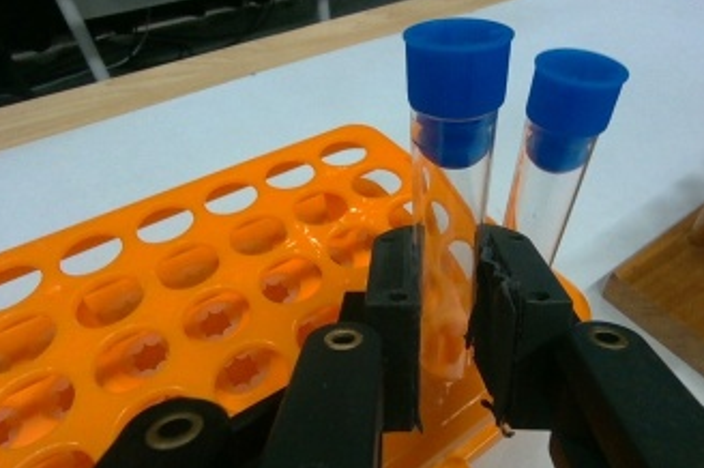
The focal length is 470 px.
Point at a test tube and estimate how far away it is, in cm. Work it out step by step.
Position in the image: (578, 76)
Edges: (517, 228), (587, 53)
Size in pixels = sqrt((587 - 517)**2 + (228 - 53)**2) = 188 px
Actual size ~ 3.5 cm
Distance from the camera = focal length * actual size / size in pixels = 470 * 3.5 / 188 = 8.8 cm
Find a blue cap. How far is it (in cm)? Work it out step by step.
Position in the image: (458, 48)
Edges: (406, 68), (507, 68)
Size in pixels = 507 - 406 = 101 px
Actual size ~ 1.3 cm
Distance from the camera = focal length * actual size / size in pixels = 470 * 1.3 / 101 = 6.0 cm
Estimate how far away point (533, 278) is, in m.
0.080
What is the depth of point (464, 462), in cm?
12.9
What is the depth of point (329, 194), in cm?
16.2
